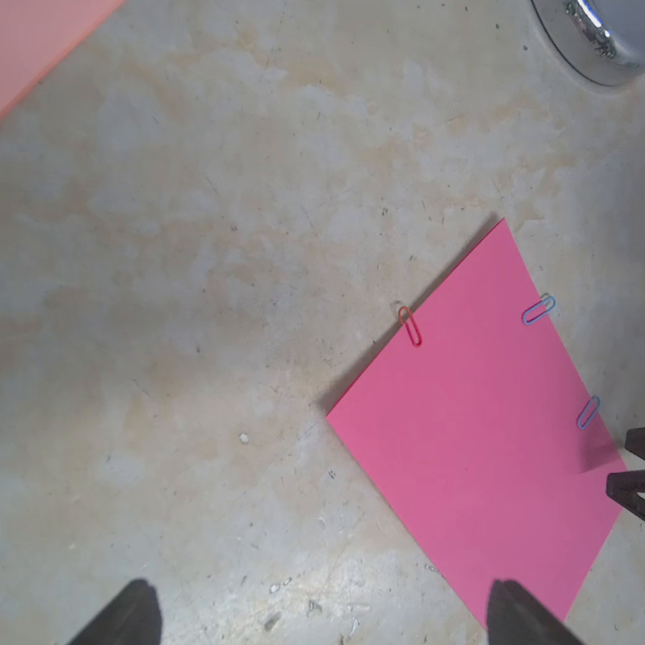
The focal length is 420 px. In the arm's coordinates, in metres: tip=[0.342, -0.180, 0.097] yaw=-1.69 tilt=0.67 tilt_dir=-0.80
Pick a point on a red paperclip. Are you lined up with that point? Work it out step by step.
Red paperclip: at (402, 312)
Spot straight below the gripper: (223, 499)
Gap right in the picture ≈ 0.087 m
Gap up in the picture ≈ 0.076 m
Picture right, in the arm's axes = (cos(yaw), sin(yaw)) = (cos(-1.69), sin(-1.69)) = (-0.119, -0.993)
Picture up, in the arm's axes = (-sin(yaw), cos(yaw)) = (0.993, -0.119)
Move = gap right * picture right + gap up * picture up = 0.087 * (-0.119, -0.993) + 0.076 * (0.993, -0.119) = (0.065, -0.095) m
New position = tip + move = (0.342, -0.180) + (0.065, -0.095) = (0.407, -0.275) m
Distance to move = sqrt(0.065^2 + (-0.095)^2) = 0.115 m
Lined up (within 0.02 m)? 0.115 >= 0.02, so no
